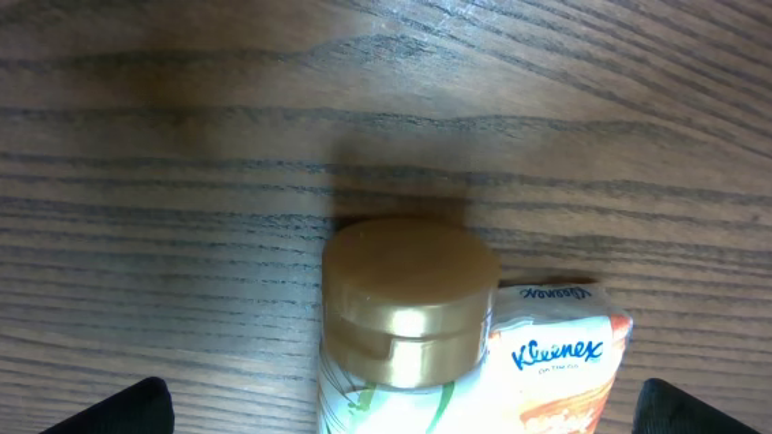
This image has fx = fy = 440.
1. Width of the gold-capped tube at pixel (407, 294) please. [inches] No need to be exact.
I'd say 2 inches.
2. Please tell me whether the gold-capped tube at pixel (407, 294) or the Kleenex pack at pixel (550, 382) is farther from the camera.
The Kleenex pack is the more distant one.
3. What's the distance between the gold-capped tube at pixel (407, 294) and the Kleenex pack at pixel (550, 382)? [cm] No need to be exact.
7 centimeters
